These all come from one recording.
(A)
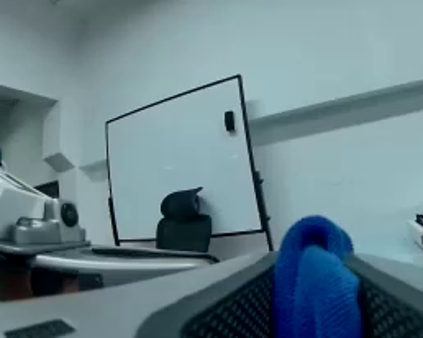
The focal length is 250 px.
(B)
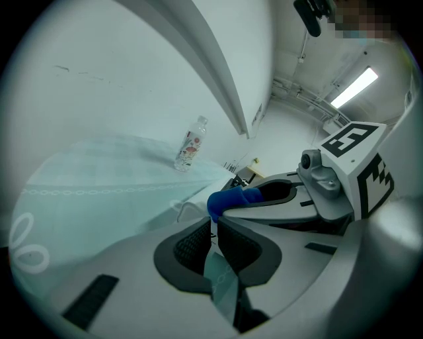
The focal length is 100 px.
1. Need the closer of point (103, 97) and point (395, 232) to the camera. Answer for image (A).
Point (395, 232)
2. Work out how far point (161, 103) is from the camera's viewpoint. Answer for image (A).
1.65m
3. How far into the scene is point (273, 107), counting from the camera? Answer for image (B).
2.48m
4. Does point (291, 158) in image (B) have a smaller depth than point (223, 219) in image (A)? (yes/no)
No
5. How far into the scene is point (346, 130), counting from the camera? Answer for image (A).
1.31m
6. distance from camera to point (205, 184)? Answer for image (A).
1.47m
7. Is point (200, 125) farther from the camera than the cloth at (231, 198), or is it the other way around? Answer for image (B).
Point (200, 125)
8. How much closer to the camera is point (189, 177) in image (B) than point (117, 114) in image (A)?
1.74m
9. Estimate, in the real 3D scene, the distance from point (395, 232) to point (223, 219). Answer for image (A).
0.89m
